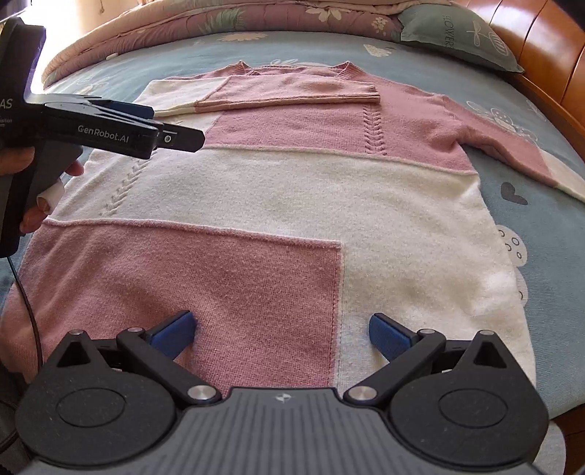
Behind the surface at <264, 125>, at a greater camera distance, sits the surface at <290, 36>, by 33.1 cm.
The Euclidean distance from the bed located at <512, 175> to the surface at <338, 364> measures 30.2 cm.
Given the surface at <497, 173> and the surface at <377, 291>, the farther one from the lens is the surface at <497, 173>.
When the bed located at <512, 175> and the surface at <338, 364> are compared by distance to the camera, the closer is the surface at <338, 364>.
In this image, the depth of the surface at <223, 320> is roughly 15.2 cm.
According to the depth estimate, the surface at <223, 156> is 23.5 cm from the camera.
